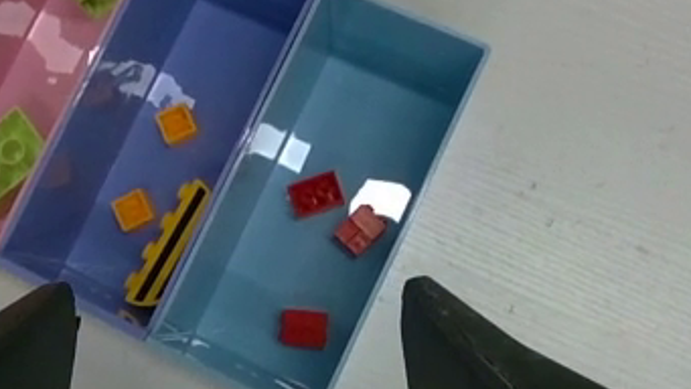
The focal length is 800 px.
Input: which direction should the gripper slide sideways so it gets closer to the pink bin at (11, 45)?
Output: left
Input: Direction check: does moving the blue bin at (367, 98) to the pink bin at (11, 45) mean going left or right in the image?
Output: left
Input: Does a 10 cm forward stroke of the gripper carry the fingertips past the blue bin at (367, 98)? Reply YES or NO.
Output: NO
